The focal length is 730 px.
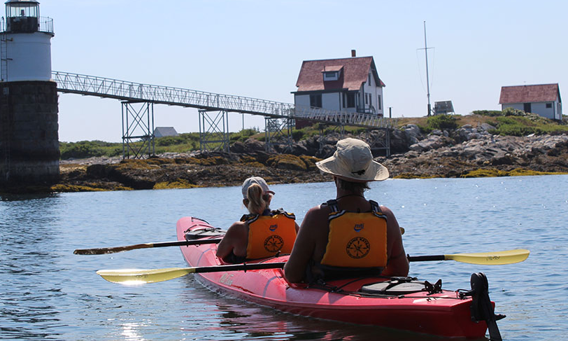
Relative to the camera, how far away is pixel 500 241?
593 inches

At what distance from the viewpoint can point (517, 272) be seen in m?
11.1

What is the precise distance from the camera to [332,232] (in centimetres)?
681

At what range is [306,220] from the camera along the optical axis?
22.5 feet

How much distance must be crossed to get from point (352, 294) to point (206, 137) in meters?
46.1

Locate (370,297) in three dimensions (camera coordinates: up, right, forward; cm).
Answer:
(-122, 83, 692)

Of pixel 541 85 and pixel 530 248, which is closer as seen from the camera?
pixel 530 248

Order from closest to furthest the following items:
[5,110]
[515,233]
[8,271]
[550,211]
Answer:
[8,271]
[515,233]
[550,211]
[5,110]

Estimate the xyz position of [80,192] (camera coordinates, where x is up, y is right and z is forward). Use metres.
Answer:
(-1.27, -11.52, 40.98)

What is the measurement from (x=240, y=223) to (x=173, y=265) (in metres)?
4.65

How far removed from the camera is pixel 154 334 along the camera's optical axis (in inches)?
312

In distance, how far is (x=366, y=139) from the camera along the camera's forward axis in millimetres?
57400

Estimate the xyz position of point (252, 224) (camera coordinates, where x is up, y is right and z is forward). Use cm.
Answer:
(-68, -40, 918)

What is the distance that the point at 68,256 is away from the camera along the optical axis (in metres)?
15.0

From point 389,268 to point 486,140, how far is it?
160 ft

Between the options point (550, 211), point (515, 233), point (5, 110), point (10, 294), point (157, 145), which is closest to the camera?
point (10, 294)

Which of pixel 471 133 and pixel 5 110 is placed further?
pixel 471 133

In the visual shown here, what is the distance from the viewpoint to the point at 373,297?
690 cm

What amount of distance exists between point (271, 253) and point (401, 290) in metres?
2.74

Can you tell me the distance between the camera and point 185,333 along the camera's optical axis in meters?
7.94

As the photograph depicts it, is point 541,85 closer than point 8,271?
No

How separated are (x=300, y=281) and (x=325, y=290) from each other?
1.48 ft

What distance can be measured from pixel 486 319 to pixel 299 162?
4304 cm
